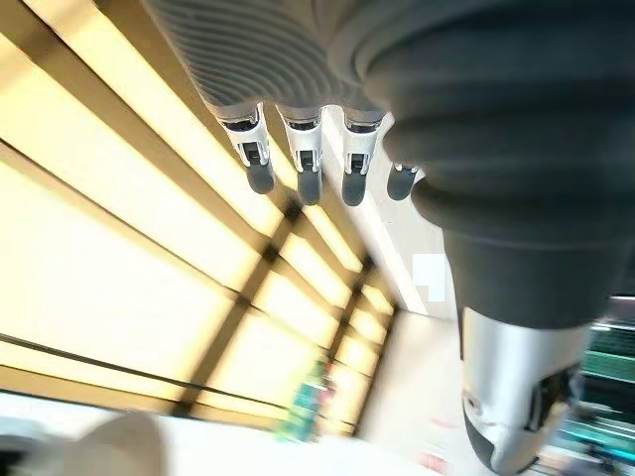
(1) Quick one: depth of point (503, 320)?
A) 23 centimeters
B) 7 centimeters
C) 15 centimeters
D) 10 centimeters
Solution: B
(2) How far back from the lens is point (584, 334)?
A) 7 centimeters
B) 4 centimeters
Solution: A
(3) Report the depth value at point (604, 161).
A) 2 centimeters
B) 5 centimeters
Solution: B
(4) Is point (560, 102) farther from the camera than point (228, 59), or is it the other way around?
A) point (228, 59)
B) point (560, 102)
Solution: A
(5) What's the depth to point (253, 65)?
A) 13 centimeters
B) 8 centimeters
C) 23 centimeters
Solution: B
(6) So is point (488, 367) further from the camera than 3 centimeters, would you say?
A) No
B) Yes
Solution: B
